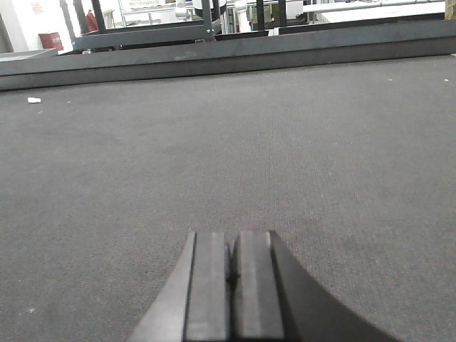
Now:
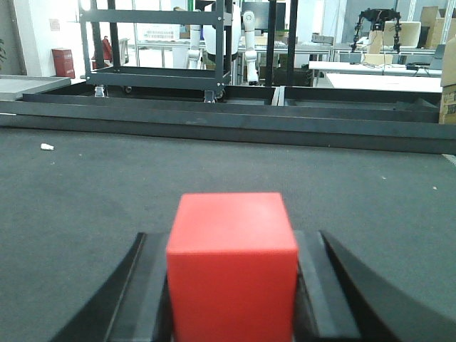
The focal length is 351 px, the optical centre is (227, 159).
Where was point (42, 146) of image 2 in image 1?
[29, 100]
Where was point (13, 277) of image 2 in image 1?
[3, 202]
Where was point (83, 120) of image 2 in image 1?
[69, 72]
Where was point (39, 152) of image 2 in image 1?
[27, 105]
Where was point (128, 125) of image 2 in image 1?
[116, 70]
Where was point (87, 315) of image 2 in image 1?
on the gripper
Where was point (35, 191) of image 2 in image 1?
[23, 135]
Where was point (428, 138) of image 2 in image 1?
[434, 38]
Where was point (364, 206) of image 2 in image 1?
[371, 103]
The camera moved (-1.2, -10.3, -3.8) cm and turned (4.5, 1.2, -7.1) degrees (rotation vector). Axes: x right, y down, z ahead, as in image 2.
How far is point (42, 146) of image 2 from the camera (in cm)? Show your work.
Same point in image 1: (29, 100)
Lens distortion: small
Without the rotation = (29, 100) rotated by (-4.5, -1.2, 7.1) degrees = (29, 103)
Parallax in y = 103 - 146 = -43 px
Pixels from centre = 103 - 159 = -56 px
Depth = (focal length * move down - pixels from centre * move ahead) / parallax = (351 * (-10.3) - (-56) * (-3.8)) / (-43) = (-3615.3 - 212.8) / (-43) = -3828.1 / (-43) = 89.0 cm
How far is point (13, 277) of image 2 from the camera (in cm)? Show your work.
Same point in image 1: (3, 202)
Lens distortion: small
Without the rotation = (3, 202) rotated by (-4.5, -1.2, 7.1) degrees = (-15, 202)
Parallax in y = 202 - 277 = -75 px
Pixels from centre = 202 - 159 = 43 px
Depth = (focal length * move down - pixels from centre * move ahead) / parallax = (351 * (-10.3) - 43 * (-3.8)) / (-75) = (-3615.3 - (-163.4)) / (-75) = -3451.9 / (-75) = 46.0 cm
